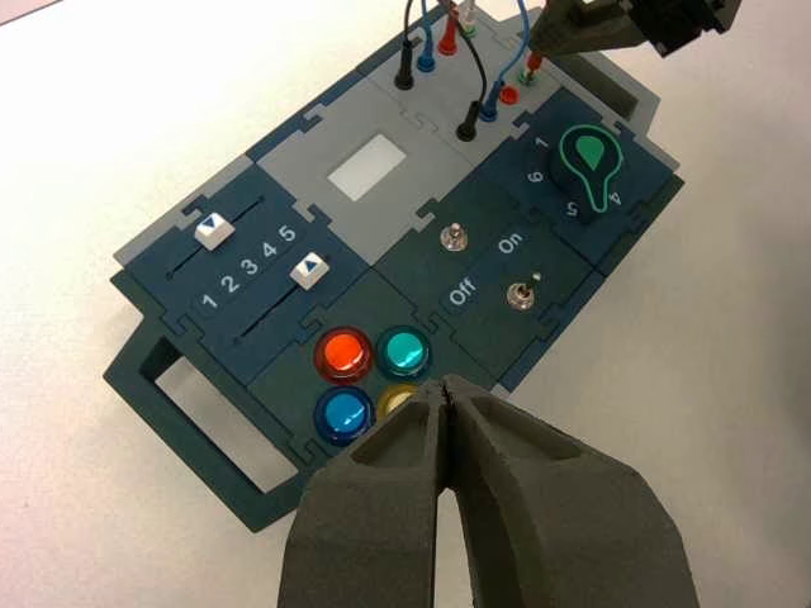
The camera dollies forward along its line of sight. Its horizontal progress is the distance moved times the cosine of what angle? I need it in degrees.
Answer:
70
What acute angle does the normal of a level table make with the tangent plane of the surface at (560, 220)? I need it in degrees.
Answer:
89
